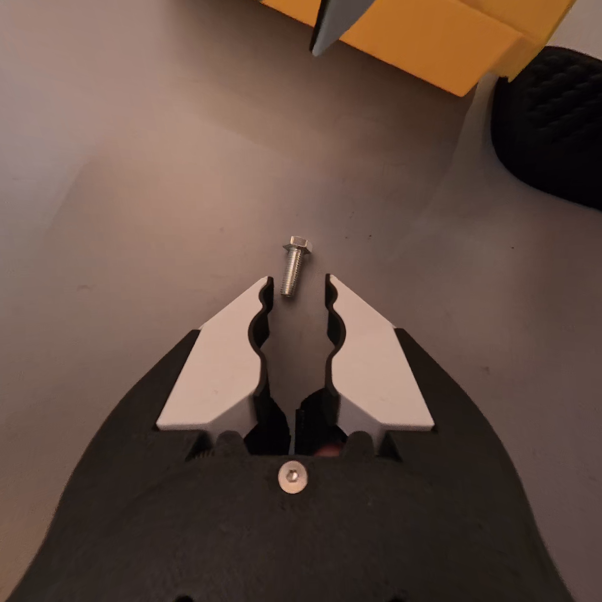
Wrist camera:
what is distance of the silver hex-head bolt located at x=294, y=265 to the camera
[mm]

162

Which is further off, pixel x=218, y=381 or pixel x=583, y=350?

pixel x=583, y=350

Let me know the depth of the yellow bin located at x=423, y=42. [mm]

183

